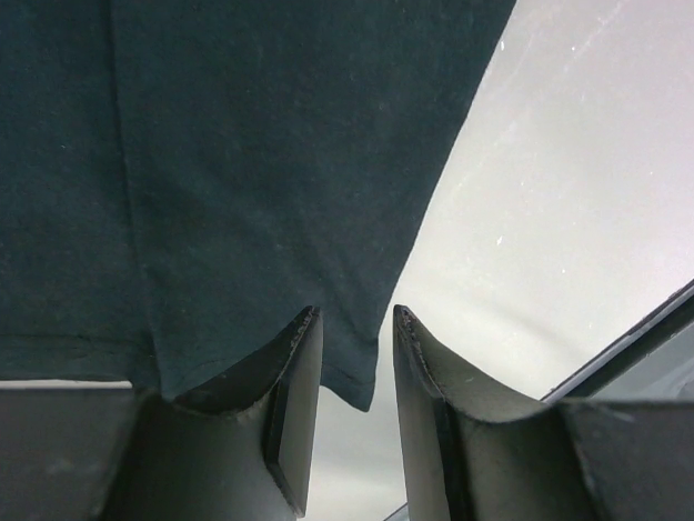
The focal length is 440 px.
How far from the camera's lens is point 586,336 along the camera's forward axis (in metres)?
0.282

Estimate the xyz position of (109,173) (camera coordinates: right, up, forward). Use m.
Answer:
(-0.086, 0.032, 0.158)

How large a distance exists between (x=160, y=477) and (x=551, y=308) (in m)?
0.260

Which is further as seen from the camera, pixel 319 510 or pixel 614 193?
pixel 319 510

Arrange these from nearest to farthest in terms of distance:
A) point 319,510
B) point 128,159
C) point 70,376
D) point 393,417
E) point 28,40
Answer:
1. point 28,40
2. point 128,159
3. point 70,376
4. point 393,417
5. point 319,510

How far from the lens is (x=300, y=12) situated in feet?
0.456

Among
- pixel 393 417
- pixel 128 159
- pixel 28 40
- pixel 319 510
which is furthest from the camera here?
pixel 319 510

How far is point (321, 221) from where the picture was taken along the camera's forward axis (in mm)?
188

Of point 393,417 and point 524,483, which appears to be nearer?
point 524,483

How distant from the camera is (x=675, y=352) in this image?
308 mm

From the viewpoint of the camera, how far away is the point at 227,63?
0.473 ft

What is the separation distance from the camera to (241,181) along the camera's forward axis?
17.0 cm

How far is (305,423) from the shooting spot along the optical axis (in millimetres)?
101

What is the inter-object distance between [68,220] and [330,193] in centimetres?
10.1

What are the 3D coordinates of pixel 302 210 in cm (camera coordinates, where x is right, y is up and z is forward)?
(-1.9, 2.1, 18.3)

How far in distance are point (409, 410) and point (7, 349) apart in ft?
0.647

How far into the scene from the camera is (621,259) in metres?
0.243

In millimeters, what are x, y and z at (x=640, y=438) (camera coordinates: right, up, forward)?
(22, -13, 31)

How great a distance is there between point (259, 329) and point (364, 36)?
13.9 cm

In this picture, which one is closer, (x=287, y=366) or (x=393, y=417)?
(x=287, y=366)

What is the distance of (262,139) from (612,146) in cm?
15.7

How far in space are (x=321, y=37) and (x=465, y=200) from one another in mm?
95

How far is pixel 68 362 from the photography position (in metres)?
0.205
